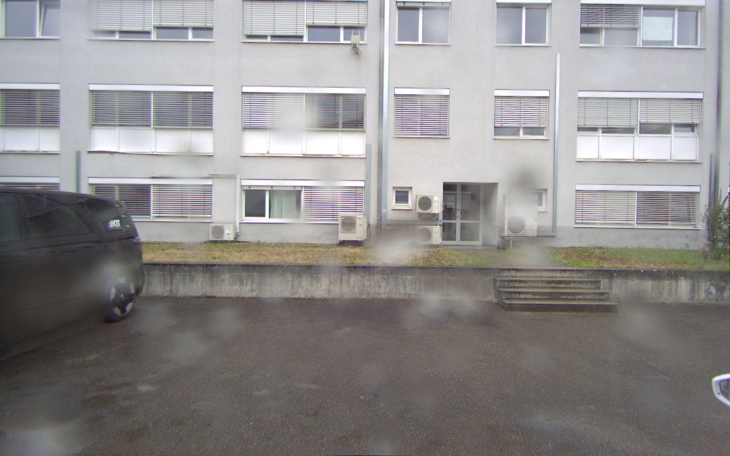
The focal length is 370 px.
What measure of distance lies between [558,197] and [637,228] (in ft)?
9.65

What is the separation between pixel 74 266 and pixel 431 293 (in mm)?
5771

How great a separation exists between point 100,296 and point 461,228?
14556mm

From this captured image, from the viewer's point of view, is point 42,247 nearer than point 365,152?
Yes

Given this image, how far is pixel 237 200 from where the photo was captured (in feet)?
42.1

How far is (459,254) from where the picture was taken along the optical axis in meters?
9.22

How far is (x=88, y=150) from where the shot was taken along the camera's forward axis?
1282cm

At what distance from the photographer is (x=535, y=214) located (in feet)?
42.4

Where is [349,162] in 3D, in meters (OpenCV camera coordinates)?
(-0.62, -2.27, 12.85)

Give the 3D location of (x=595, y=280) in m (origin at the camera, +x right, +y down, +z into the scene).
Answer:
(4.39, 0.91, 7.22)

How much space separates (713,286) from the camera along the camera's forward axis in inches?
296

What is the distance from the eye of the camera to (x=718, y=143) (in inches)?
509

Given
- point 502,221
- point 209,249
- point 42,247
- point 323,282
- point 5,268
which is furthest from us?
point 502,221

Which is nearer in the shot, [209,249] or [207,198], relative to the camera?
[209,249]

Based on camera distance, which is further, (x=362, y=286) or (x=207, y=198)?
(x=207, y=198)

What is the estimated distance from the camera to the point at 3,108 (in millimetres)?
12901

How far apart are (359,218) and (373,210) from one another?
0.67 m

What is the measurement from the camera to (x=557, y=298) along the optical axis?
6.92 m

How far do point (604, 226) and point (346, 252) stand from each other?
946cm

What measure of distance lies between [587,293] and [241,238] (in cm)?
1035

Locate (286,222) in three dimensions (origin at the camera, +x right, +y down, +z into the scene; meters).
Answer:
(-2.80, -0.29, 12.92)

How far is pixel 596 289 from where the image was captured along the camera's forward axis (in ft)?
22.8

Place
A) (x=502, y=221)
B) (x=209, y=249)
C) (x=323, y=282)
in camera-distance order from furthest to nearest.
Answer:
(x=502, y=221), (x=209, y=249), (x=323, y=282)
